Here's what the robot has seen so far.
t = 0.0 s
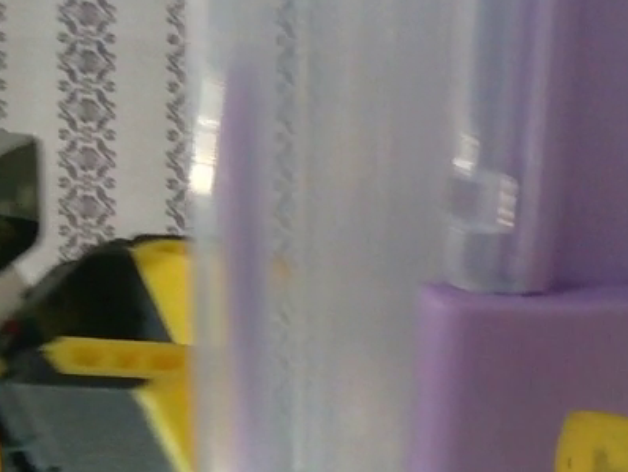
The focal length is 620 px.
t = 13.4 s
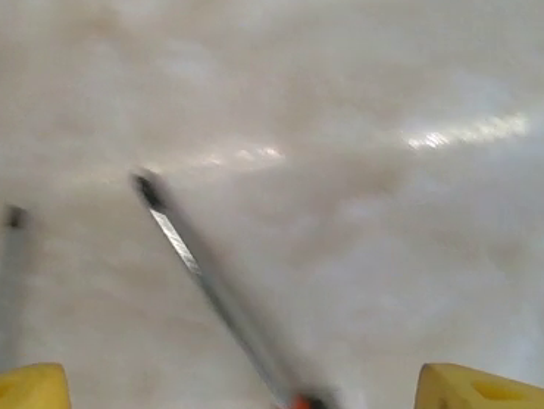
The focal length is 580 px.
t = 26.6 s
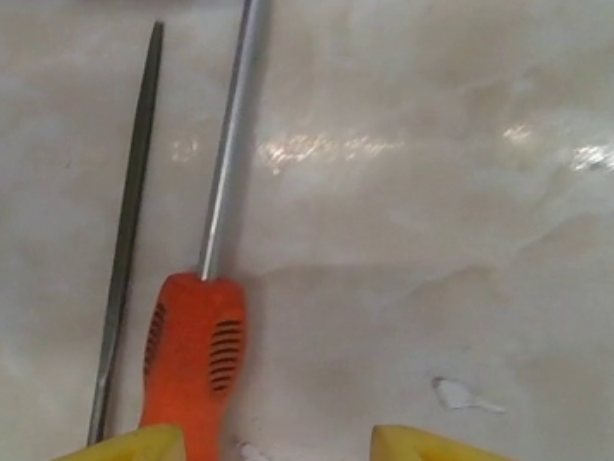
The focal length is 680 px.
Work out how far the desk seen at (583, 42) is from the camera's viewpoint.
Close to 142 millimeters.

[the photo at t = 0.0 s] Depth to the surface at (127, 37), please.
Roughly 737 millimeters from the viewpoint.

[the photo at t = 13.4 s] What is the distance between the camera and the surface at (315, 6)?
The camera is 200 millimeters from the surface at (315, 6).

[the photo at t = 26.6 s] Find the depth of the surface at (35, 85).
It's about 164 millimeters away.

